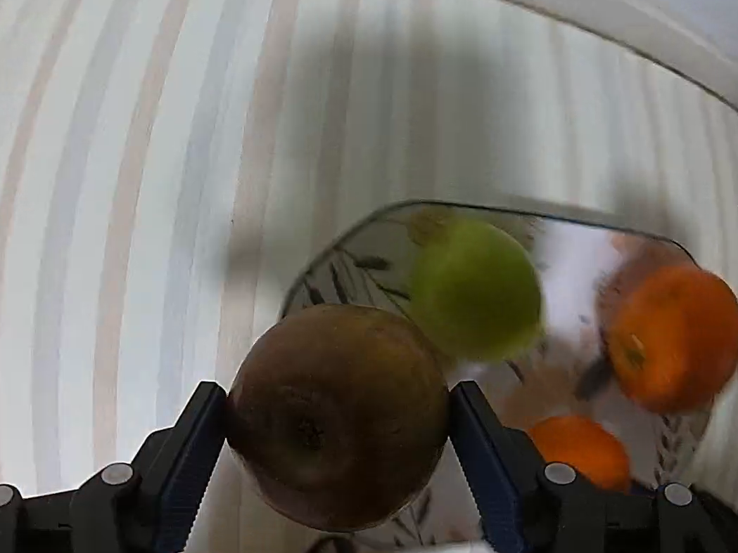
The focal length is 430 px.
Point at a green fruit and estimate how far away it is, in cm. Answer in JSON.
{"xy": [474, 281], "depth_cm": 14.9}
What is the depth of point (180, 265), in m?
0.19
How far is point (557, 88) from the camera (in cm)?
22.3
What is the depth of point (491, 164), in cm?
21.3
